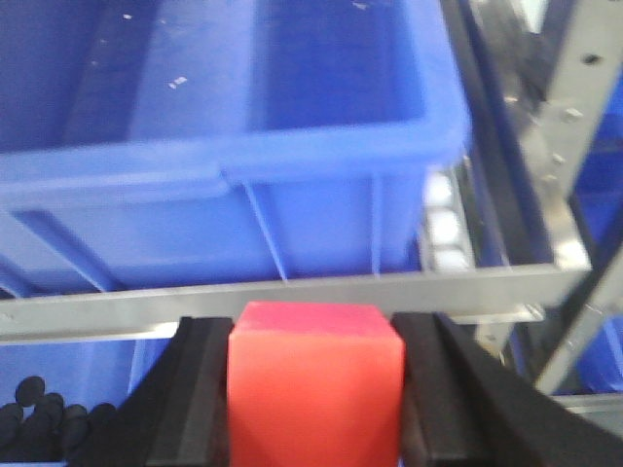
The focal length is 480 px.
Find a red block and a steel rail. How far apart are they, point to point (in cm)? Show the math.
Red block: at (313, 380), depth: about 9.5 cm
Steel rail: at (292, 291), depth: about 35.7 cm
Gap across the image: about 2.7 cm
Depth gap = 35.7 - 9.5 = 26.2 cm
Straight-line distance = sqrt(gap across the image^2 + depth gap^2) = sqrt(2.7^2 + 26.2^2) = 26.3 cm
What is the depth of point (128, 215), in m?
0.28
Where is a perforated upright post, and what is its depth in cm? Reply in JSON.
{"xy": [575, 88], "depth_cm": 38.0}
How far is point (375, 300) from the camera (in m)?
0.36
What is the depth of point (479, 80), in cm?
47.6
